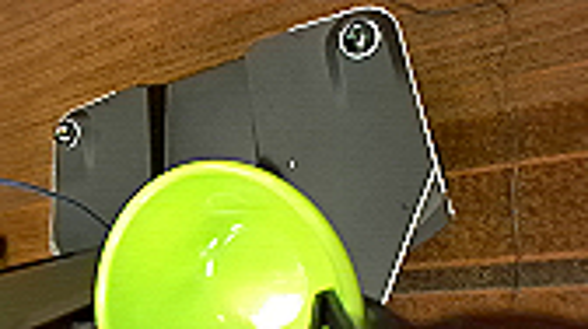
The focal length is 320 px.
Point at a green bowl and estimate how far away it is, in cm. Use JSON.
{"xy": [222, 253], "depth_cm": 16.1}
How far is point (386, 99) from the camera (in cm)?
41.2
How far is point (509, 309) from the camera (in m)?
0.565
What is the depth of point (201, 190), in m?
0.146
